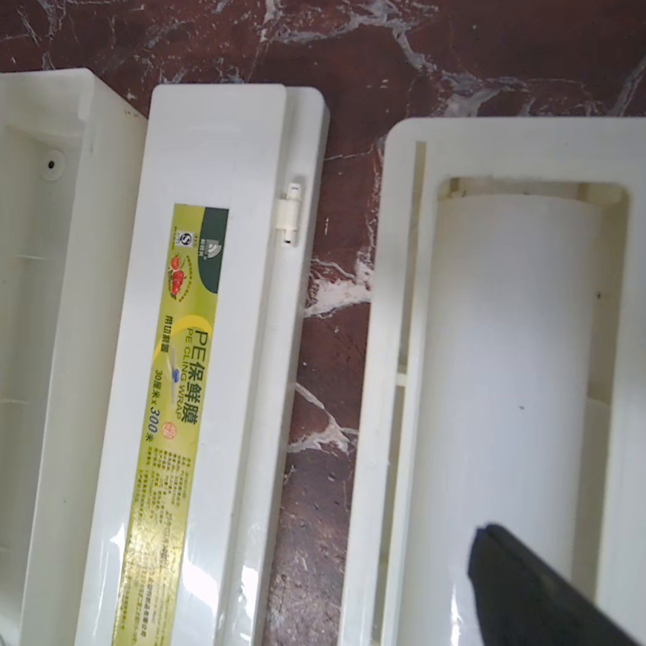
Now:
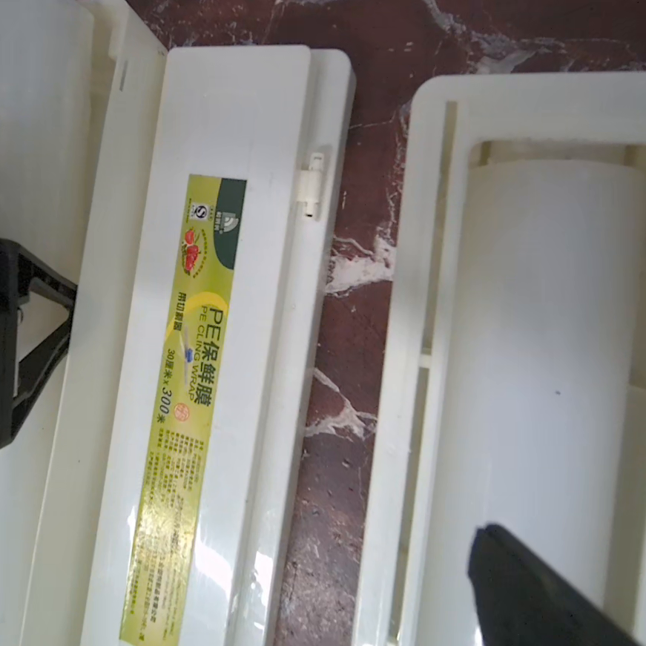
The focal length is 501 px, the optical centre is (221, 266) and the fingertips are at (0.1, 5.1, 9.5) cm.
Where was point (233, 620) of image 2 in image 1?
[221, 632]
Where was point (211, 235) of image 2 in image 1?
[195, 261]
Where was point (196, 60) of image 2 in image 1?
[179, 97]
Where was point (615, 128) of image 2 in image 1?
[567, 168]
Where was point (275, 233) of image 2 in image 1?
[256, 258]
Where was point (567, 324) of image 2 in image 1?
[530, 342]
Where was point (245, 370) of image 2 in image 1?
[229, 389]
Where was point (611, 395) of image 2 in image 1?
[571, 407]
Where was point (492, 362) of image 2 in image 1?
[464, 379]
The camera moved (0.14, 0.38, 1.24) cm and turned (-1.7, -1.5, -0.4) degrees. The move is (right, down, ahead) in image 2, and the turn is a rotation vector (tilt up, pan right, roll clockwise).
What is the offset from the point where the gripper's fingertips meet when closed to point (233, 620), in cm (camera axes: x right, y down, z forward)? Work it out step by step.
Match in image 1: (221, 632)
Lens distortion: small
With the camera's turn undone = (221, 632) rotated by (1.7, 1.5, 0.4) degrees = (232, 610)
Shift in y = 610 - 620 = -10 px
Pixels from centre = 610 - 266 = 344 px
Depth = (focal length × move down - pixels from centre × move ahead) / shift = (501 × 0.38 - 344 × 1.24) / (-10) = (190.38 - 426.56) / (-10) = -236.18 / (-10) = 23.6 cm
Right of the camera ≈ 0.6 cm
Down from the camera ≈ 15.5 cm
From the fingertips = (right, down, depth) - fingertips = (0.6, 15.5, 23.6) - (0.1, 5.1, 9.5) = (0.5, 10.4, 14.1) cm
Would closing now pinch that exact spot? no
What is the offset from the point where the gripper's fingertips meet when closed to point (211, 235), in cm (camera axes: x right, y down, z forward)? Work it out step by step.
Match in image 1: (195, 261)
Lens distortion: small, but non-square pixels can throw off triangulation
Estimated depth ≈ 23.4 cm
Right of the camera = (x - centre x) × depth / focal length = (211 - 221) × 23.4 / 501 = -0.5 cm
Down from the camera = (y - centre y) × depth / focal length = (235 - 266) × 23.4 / 501 = -1.4 cm
From the fingertips = (right, down, depth) - fingertips = (-0.5, -1.4, 23.4) - (0.1, 5.1, 9.5) = (-0.6, -6.5, 13.9) cm
Would closing now pinch that exact spot? no
